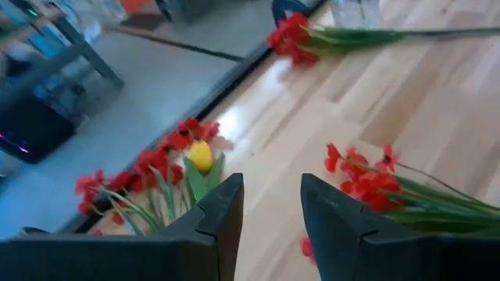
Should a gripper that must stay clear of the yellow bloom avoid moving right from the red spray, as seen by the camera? no
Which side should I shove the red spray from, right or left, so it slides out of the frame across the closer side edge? left
